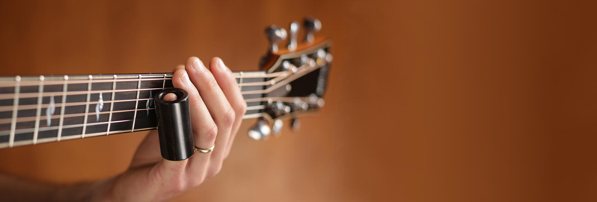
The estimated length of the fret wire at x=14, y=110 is 2 inches.
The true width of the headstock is 3 inches.
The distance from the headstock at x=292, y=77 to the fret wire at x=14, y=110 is 10 inches.
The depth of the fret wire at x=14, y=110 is 11 inches.
